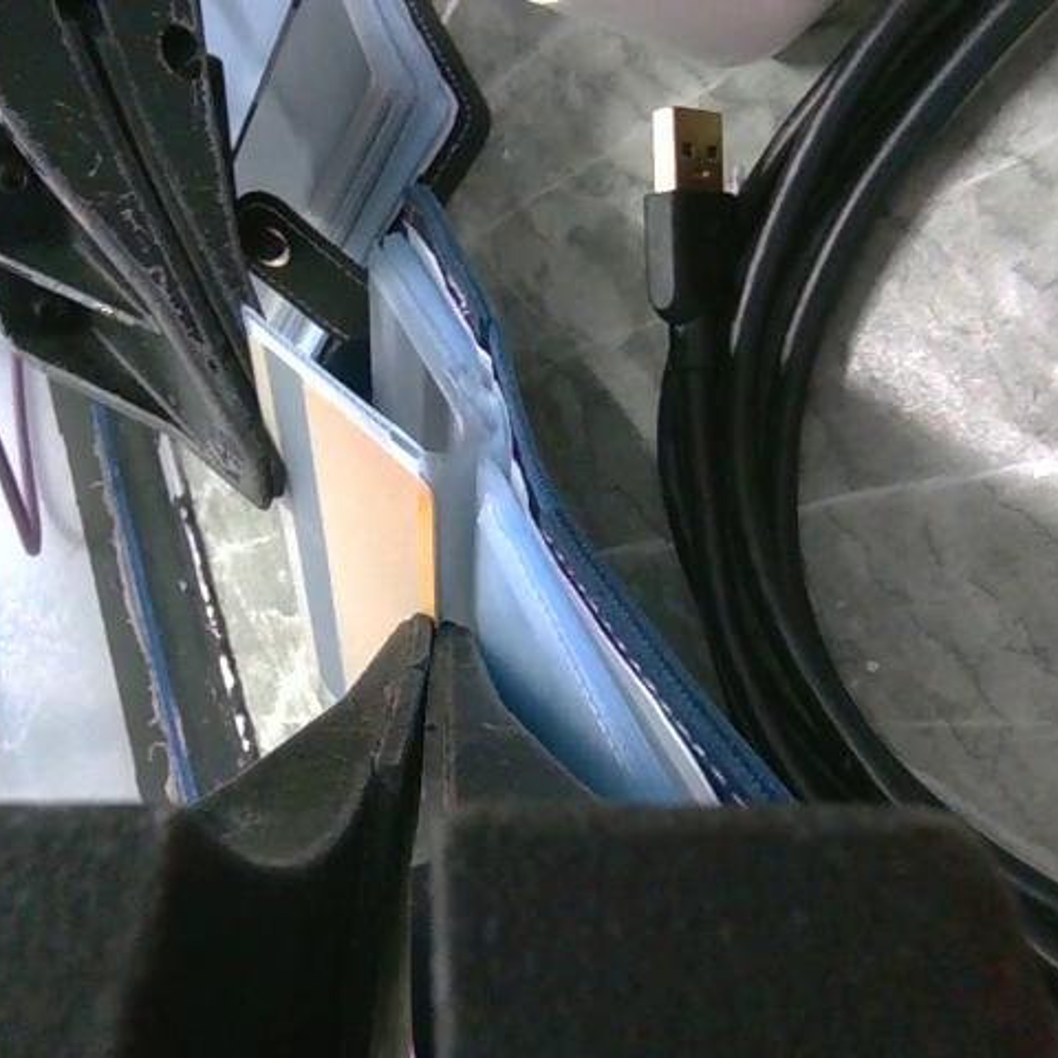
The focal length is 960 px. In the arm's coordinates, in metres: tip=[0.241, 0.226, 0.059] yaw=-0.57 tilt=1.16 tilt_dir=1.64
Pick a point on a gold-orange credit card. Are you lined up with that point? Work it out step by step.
Gold-orange credit card: pixel (373, 519)
Going straight down, the gripper lands at: (656, 618)
Error right in the picture ≈ -0.003 m
Error up in the picture ≈ 0.019 m
Picture right, in the arm's axes = (cos(yaw), sin(yaw)) = (cos(-0.57), sin(-0.57)) = (0.842, -0.540)
Picture up, in the arm's axes = (-sin(yaw), cos(yaw)) = (0.540, 0.842)
Move = error right · picture right + error up · picture up = -0.003 · (0.842, -0.540) + 0.019 · (0.540, 0.842) = (0.008, 0.018) m
Goal = tip + move = (0.241, 0.226) + (0.008, 0.018) = (0.249, 0.244) m
Distance to move = √(0.008² + 0.018²) = 0.01970 m
Lined up (within 0.02 m)? 0.01970 < 0.02, so yes
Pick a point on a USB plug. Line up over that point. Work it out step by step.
USB plug: pixel (686, 144)
Going straight down, the gripper lands at: (656, 618)
Error right in the picture ≈ 0.025 m
Error up in the picture ≈ 0.076 m
Picture right, in the arm's axes = (cos(yaw), sin(yaw)) = (cos(-0.57), sin(-0.57)) = (0.842, -0.540)
Picture up, in the arm's axes = (-sin(yaw), cos(yaw)) = (0.540, 0.842)
Move = error right · picture right + error up · picture up = 0.025 · (0.842, -0.540) + 0.076 · (0.540, 0.842) = (0.062, 0.050) m
Goal = tip + move = (0.241, 0.226) + (0.062, 0.050) = (0.303, 0.276) m
Distance to move = √(0.062² + 0.050²) = 0.080 m
Lined up before moving (within 0.02 m)? 0.080 ≥ 0.02, so no
